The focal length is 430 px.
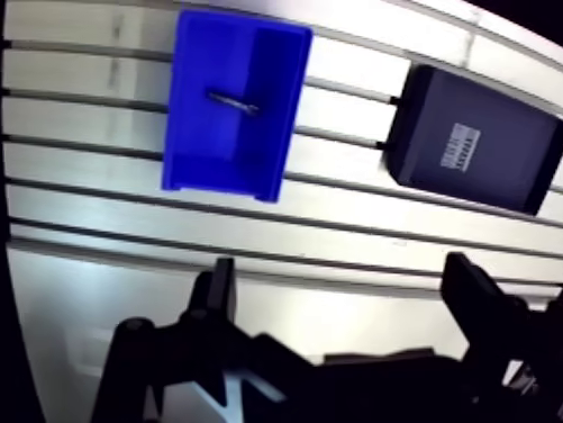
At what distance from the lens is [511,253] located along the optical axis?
53.4 centimetres

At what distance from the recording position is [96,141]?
401 mm

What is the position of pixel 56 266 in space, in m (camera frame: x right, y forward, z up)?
(-0.260, 0.449, -0.063)

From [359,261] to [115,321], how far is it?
1.011 ft

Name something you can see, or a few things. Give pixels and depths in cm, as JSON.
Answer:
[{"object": "black tray", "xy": [516, 169], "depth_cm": 46.3}, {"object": "blue bin", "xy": [221, 180], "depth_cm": 40.6}, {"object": "tabletop", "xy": [353, 219], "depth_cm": 47.8}]

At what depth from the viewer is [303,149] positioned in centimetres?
43.3

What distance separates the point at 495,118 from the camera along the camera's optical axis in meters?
0.430

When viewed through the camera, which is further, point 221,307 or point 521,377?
point 521,377

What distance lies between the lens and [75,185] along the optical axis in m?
0.418

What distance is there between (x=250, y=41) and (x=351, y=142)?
0.147 m

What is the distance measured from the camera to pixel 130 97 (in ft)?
1.265

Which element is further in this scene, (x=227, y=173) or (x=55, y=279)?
(x=55, y=279)

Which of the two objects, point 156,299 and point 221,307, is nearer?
point 221,307

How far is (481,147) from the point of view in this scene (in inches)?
17.51

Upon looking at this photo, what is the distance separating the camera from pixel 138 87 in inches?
15.06

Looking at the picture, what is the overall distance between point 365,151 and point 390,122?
0.132ft

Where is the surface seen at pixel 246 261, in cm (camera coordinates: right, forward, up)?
(-3.9, 48.9, -5.7)

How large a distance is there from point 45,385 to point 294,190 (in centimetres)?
47.8
